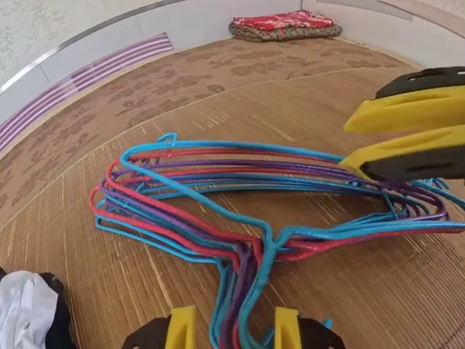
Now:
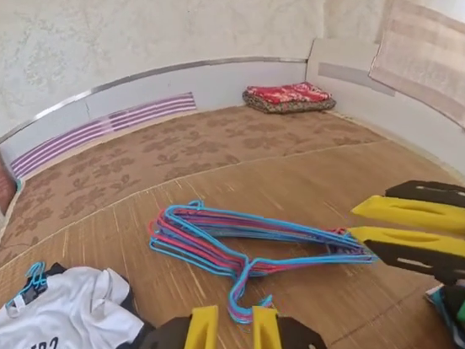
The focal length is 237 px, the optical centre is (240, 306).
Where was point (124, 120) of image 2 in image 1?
[88, 77]
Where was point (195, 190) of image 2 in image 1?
[164, 131]
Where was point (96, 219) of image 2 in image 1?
[43, 198]
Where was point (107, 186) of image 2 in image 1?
[62, 153]
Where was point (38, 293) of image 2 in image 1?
out of view
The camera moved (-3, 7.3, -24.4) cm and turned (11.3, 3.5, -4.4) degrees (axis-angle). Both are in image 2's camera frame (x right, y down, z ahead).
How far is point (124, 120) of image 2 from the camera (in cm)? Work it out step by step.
Match in image 1: (88, 77)
Lens distortion: too large to triangulate
Depth by eye ≈ 128.0 cm
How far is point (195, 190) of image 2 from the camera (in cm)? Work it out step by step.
Match in image 1: (164, 131)
Lens distortion: too large to triangulate
Depth by eye ≈ 80.2 cm
